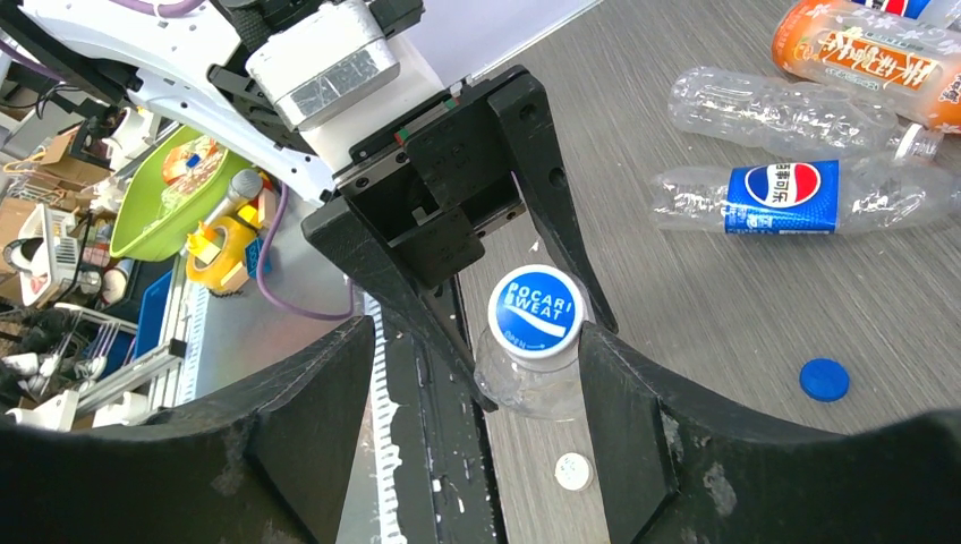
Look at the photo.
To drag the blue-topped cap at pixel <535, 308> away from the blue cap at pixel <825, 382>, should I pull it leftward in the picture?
yes
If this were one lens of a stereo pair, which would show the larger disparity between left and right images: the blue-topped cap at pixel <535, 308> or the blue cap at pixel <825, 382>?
the blue-topped cap
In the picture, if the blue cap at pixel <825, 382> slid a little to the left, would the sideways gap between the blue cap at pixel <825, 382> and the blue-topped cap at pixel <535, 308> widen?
no
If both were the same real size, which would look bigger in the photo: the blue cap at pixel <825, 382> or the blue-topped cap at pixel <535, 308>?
the blue-topped cap
